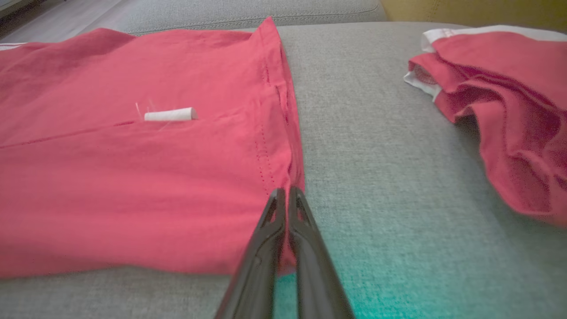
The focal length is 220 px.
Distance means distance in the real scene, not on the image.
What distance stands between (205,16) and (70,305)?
0.45 meters

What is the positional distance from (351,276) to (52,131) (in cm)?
19.8

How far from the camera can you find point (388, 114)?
14.0cm

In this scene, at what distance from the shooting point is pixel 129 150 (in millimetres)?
123

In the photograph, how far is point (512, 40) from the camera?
12.7cm

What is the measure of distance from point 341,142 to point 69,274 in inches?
5.79

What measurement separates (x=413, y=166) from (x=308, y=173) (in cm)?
5.7

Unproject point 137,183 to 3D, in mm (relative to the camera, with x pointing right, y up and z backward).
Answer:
(-76, -3, -112)

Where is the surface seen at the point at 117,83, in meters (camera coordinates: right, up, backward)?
(-0.129, 0.072, -0.165)

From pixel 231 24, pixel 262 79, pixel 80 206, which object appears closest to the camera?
pixel 80 206

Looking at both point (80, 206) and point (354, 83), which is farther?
point (354, 83)

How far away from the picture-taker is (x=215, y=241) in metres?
0.09

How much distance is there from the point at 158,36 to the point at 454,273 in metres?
0.29

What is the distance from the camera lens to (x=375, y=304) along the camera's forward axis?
0.271ft

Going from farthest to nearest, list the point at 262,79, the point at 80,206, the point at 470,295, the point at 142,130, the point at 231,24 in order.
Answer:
1. the point at 231,24
2. the point at 262,79
3. the point at 142,130
4. the point at 80,206
5. the point at 470,295

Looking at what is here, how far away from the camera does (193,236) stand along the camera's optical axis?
9.4 centimetres

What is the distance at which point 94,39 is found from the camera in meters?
0.19

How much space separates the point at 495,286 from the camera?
0.276ft

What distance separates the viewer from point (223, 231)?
9.4cm

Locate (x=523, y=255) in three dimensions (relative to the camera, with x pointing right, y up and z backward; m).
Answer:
(0.105, -0.034, -0.090)

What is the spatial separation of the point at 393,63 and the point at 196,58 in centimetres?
16.5

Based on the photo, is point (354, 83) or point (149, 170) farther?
point (354, 83)

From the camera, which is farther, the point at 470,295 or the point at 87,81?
the point at 87,81
